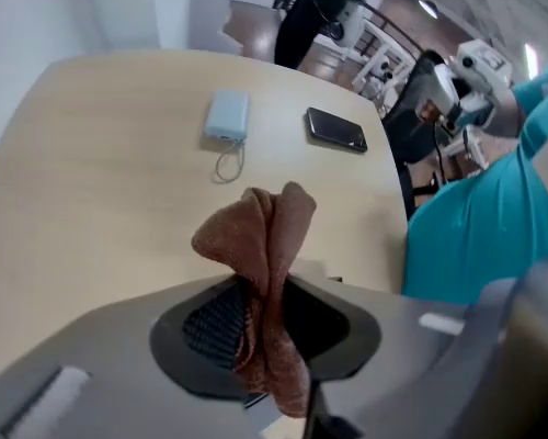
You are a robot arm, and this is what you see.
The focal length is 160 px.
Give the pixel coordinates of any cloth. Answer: (260, 244)
